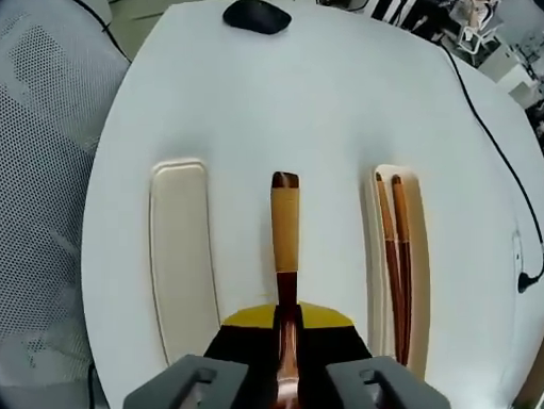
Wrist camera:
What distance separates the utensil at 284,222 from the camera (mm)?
About 121 millimetres.

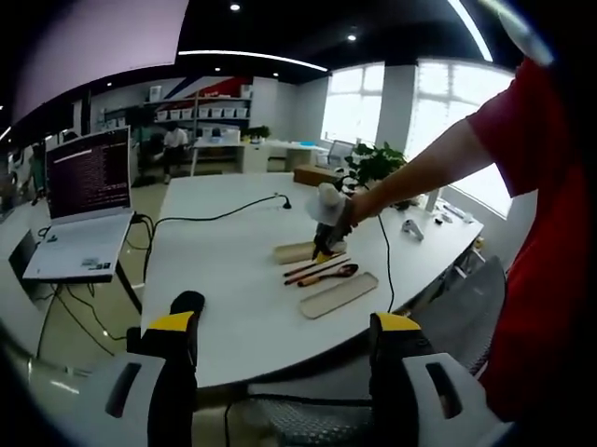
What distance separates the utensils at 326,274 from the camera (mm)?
About 504 millimetres.

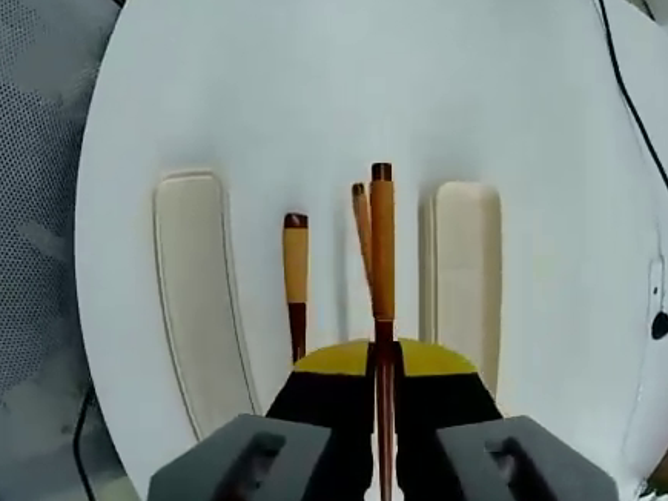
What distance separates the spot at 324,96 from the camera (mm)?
About 212 millimetres.

